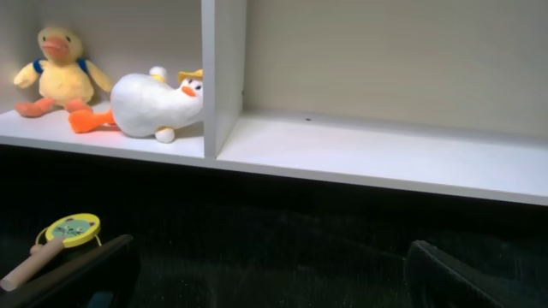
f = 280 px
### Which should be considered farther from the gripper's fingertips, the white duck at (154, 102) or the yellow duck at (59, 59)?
yellow duck

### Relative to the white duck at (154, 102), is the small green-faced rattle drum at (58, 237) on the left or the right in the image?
left

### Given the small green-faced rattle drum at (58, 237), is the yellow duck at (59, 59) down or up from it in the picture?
up

